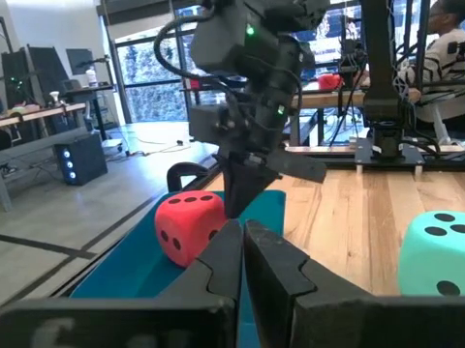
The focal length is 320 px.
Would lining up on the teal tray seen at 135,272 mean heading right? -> no
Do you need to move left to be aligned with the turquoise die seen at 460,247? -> no
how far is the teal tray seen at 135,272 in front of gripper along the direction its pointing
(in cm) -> Along where the gripper points, the separation between its tips and the teal tray seen at 135,272 is 23.0 cm.
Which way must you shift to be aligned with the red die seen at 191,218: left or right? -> To line up with the red die seen at 191,218, the gripper must shift left.
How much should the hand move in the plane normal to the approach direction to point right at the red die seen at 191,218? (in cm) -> To line the gripper up with the red die seen at 191,218 in its own frame, it should move 4.2 cm left and 12.9 cm down.
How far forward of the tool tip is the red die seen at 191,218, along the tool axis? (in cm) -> Ignoring sideways offset, the red die seen at 191,218 is ahead of the fingertips along the approach axis by 25.6 cm.
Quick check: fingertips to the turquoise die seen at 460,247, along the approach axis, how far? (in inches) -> The fingertips would draw even with the turquoise die seen at 460,247 after a forward move of 5.1 in.
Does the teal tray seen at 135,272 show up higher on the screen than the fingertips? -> No.
